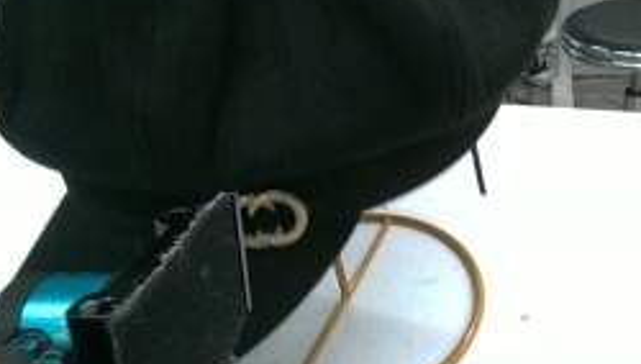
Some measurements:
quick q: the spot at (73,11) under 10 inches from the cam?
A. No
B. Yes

B.

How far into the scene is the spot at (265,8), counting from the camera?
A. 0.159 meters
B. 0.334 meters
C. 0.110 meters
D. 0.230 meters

A.

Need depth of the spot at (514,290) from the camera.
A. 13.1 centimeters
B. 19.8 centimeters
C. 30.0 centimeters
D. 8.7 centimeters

C.

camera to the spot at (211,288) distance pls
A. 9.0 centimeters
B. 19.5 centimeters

A.

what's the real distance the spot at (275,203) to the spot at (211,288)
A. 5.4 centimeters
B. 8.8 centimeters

B.

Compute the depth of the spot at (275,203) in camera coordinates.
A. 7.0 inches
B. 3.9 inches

A.

